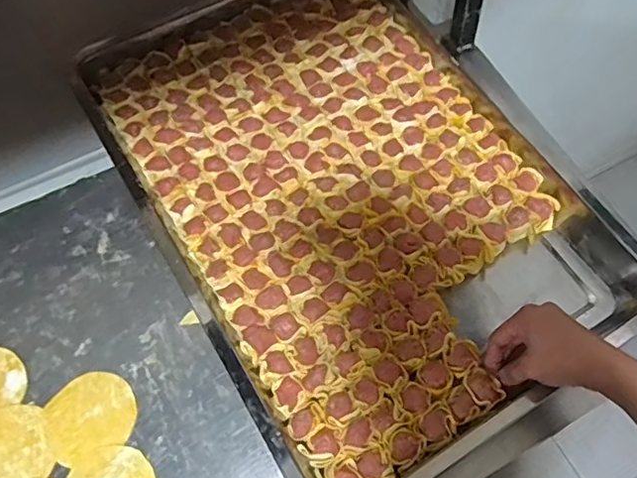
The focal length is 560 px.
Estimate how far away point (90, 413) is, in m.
0.524
